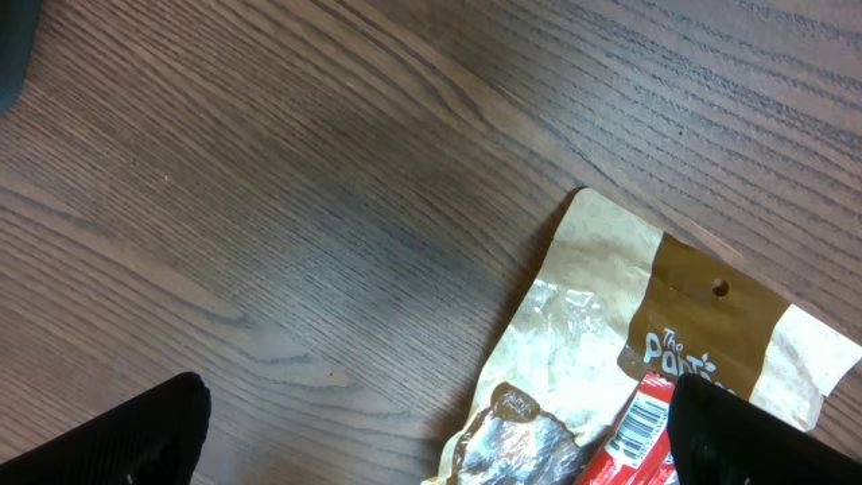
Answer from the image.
Does the TCP fall short of the packet at <636, 307> after 4cm along its heading? (Y/N)
Y
Tell me whether the packet at <636, 307> is left or right of the end effector.
Right, that's it.
